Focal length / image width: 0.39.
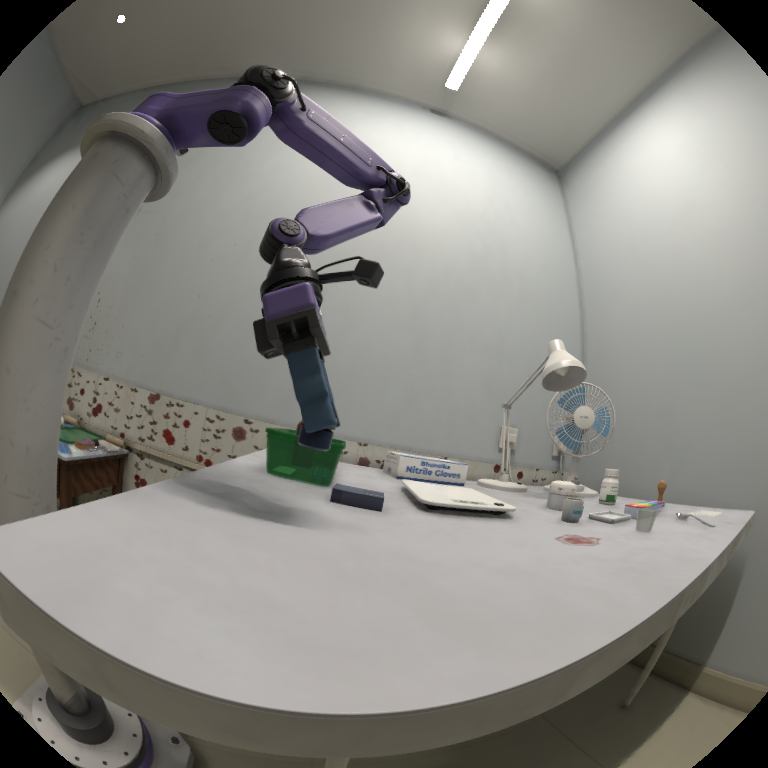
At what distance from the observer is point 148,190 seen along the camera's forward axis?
23.0cm

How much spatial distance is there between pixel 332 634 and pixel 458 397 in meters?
0.97

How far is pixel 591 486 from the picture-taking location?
101.6 centimetres

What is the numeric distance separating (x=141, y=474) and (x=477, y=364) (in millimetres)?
1264

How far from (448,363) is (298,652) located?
39.72 inches

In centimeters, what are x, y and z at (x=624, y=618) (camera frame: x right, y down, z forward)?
(15.2, 14.9, 10.0)

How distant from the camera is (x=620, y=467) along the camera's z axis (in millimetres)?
895

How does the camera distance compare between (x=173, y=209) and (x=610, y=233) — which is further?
(x=610, y=233)

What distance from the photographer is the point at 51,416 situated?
0.527 ft

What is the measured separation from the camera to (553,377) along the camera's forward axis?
77.5 cm

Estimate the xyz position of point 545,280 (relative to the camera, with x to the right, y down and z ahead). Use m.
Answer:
(0.784, -0.503, 1.234)

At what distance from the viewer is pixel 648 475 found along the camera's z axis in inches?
29.63

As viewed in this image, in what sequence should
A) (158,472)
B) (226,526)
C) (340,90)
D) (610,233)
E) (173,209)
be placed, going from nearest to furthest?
(226,526)
(158,472)
(173,209)
(610,233)
(340,90)

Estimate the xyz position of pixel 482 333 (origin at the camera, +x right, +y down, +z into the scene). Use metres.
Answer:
(0.381, -0.195, 1.093)

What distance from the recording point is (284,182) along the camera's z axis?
99.0 centimetres

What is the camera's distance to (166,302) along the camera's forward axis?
0.83 metres

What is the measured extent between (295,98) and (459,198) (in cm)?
114.8

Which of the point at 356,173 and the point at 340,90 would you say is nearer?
the point at 356,173

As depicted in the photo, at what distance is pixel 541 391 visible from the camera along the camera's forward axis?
112.9 centimetres

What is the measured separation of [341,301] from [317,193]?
0.51 metres

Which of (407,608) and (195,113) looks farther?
(195,113)

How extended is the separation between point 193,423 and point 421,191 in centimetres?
130.1

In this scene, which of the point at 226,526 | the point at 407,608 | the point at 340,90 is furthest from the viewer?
the point at 340,90
